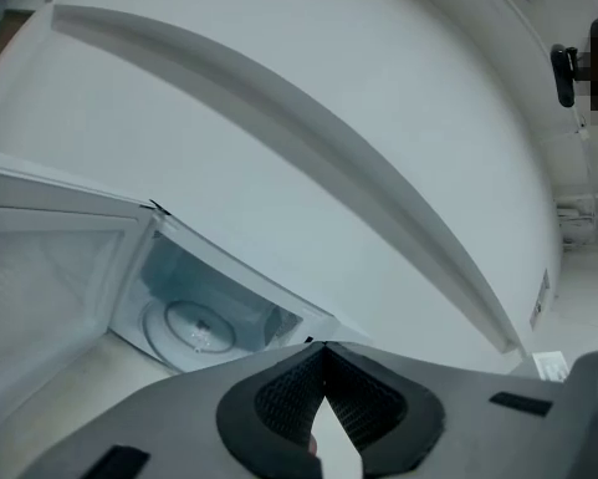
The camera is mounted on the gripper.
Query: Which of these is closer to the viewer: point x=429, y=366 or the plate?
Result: point x=429, y=366
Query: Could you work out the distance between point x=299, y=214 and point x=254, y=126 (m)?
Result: 0.359
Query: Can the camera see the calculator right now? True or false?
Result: false
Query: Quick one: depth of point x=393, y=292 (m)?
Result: 0.693
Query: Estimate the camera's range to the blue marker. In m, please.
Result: no blue marker in view
